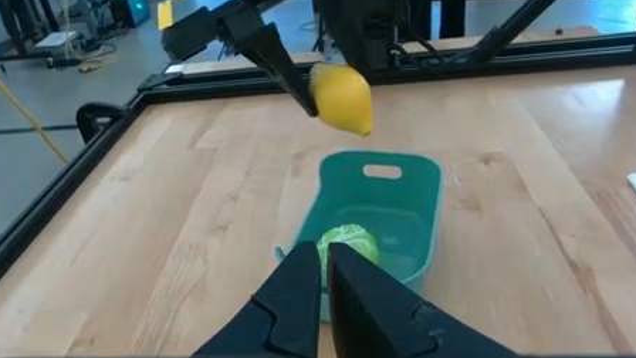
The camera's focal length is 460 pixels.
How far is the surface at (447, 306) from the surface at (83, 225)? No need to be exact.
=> About 14 in apart.
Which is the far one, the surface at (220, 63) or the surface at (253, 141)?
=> The surface at (220, 63) is the more distant one.
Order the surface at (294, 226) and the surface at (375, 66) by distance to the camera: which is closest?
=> the surface at (294, 226)
